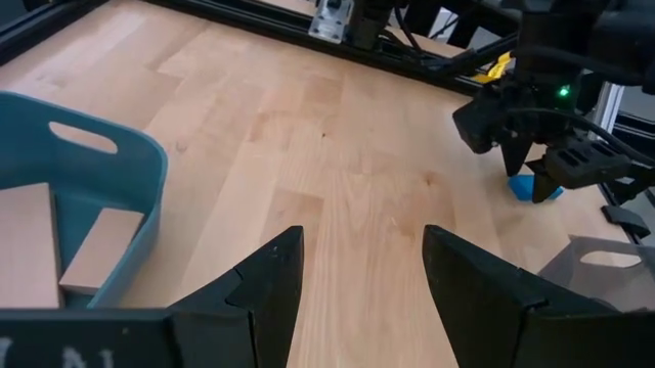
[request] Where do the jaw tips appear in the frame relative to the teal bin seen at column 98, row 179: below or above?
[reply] Below.
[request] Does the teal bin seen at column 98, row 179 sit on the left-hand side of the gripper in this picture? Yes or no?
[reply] Yes.
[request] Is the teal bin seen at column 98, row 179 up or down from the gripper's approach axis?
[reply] Down.
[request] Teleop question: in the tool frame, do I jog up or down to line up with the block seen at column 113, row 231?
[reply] Down.
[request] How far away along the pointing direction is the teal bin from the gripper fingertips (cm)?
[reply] 13.9 centimeters.
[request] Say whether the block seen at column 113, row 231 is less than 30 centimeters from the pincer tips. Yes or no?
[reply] Yes.
